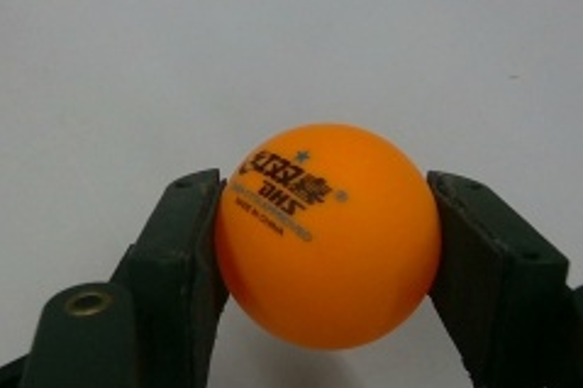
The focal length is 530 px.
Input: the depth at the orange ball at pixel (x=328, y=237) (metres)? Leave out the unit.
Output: 0.065
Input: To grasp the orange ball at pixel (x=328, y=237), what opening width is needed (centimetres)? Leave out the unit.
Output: 3.2
